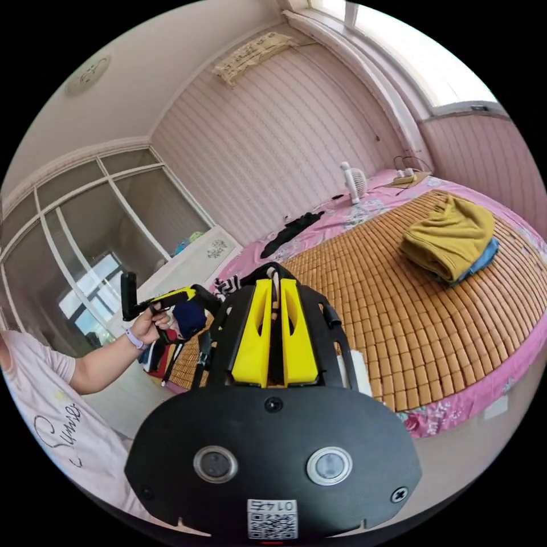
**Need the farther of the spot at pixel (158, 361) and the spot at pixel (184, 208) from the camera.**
spot at pixel (184, 208)

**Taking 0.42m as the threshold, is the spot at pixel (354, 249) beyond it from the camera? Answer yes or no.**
yes

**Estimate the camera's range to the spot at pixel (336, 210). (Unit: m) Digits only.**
1.31

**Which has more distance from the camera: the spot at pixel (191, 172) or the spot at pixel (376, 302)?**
spot at pixel (191, 172)

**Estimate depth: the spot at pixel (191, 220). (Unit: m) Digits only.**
2.32

